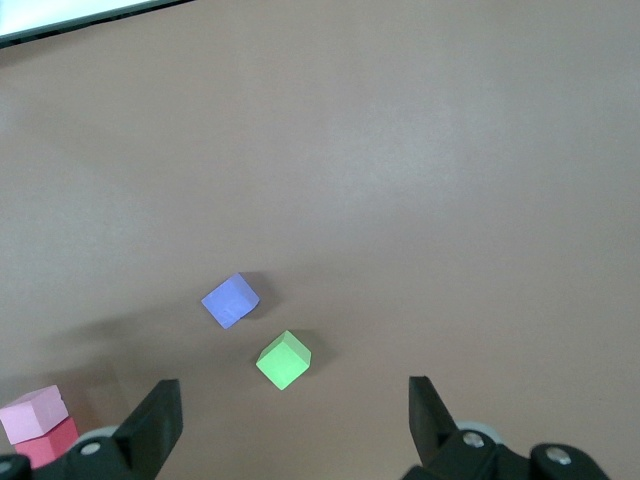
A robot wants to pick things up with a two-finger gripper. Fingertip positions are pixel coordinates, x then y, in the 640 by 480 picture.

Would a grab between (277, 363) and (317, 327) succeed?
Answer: No

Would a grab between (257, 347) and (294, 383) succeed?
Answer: Yes

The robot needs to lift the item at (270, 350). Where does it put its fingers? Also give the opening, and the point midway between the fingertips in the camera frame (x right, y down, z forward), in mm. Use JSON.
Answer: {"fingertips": [[267, 339], [296, 381]], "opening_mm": 83, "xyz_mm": [-66, 194, 632]}

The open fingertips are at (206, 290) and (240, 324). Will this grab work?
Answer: Yes

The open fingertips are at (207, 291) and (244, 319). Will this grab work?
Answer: Yes

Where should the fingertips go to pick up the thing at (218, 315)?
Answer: [[216, 277], [250, 320]]

